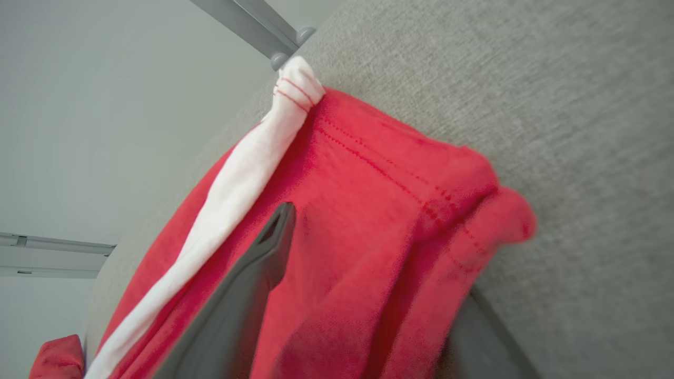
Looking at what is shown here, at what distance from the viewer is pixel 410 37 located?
10.2cm

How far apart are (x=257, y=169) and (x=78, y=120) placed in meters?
0.602

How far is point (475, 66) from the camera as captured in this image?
0.082 m

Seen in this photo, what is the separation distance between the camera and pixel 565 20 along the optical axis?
2.65 inches

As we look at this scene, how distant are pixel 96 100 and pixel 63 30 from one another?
0.422 ft

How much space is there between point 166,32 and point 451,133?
513 mm

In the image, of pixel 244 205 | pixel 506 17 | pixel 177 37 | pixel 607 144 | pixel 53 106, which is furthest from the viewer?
pixel 53 106

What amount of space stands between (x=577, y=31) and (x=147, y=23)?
1.773 feet

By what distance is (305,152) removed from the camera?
0.411ft

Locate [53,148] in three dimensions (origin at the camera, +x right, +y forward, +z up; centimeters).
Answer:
(-60.0, 51.9, 8.5)

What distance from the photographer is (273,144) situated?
0.124 m

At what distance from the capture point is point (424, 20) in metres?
0.099

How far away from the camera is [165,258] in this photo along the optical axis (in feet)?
0.525

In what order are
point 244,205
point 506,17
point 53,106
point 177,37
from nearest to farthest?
point 506,17 → point 244,205 → point 177,37 → point 53,106

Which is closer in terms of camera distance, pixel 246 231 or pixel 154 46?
pixel 246 231

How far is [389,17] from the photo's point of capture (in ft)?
0.370

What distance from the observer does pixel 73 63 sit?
1.380 feet

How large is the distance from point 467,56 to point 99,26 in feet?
1.813

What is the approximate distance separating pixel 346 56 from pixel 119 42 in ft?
1.618

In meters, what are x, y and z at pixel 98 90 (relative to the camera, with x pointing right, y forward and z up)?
(-0.441, 0.460, 0.181)

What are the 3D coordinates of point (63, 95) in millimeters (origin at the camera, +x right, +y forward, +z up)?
(-510, 457, 174)

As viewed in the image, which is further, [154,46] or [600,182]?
[154,46]

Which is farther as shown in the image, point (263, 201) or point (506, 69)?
point (263, 201)
